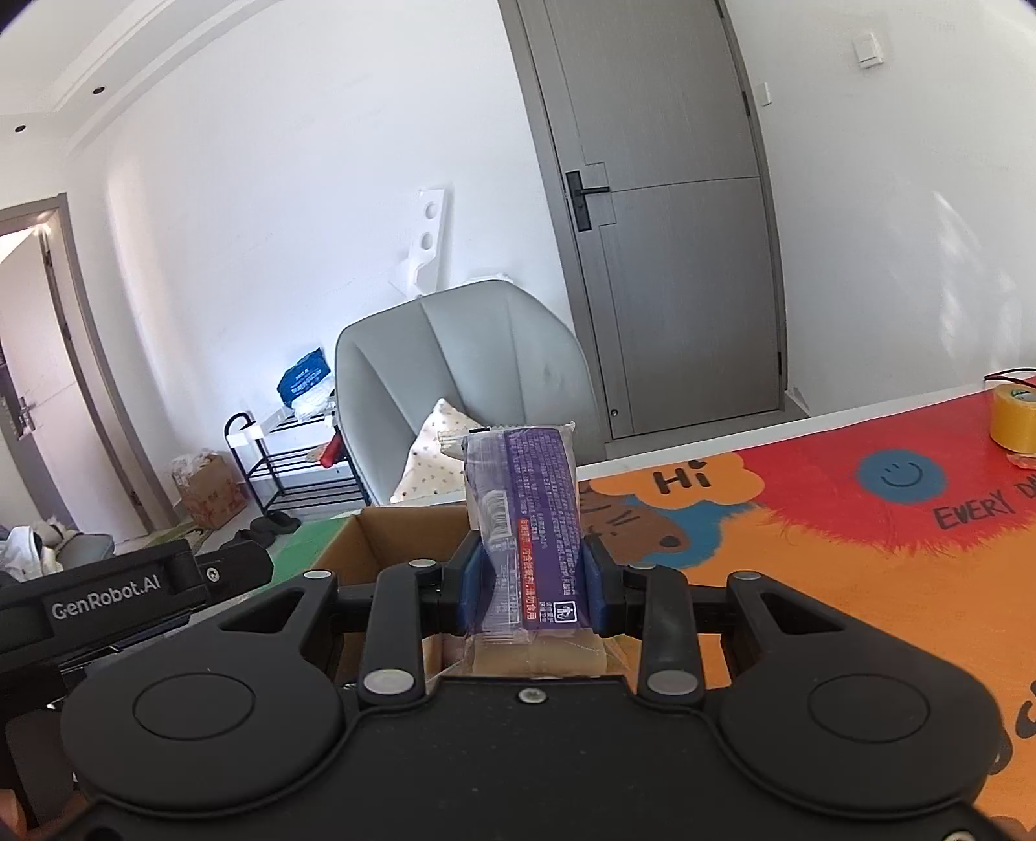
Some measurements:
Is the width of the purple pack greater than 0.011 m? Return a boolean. true
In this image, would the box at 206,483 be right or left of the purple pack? left
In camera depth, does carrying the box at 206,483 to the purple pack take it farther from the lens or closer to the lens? closer
